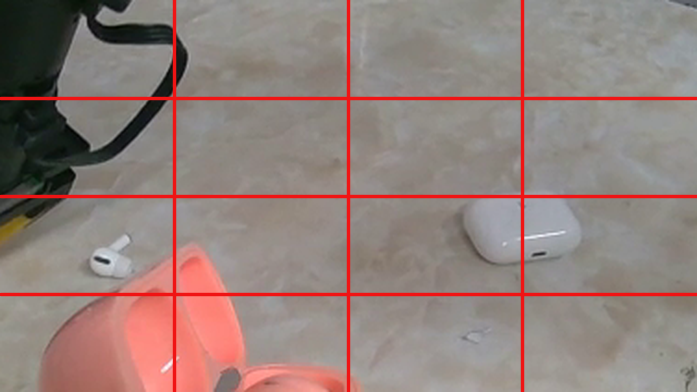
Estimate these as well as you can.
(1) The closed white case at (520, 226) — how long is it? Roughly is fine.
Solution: 59 millimeters
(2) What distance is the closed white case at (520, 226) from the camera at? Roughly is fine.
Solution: 390 millimeters
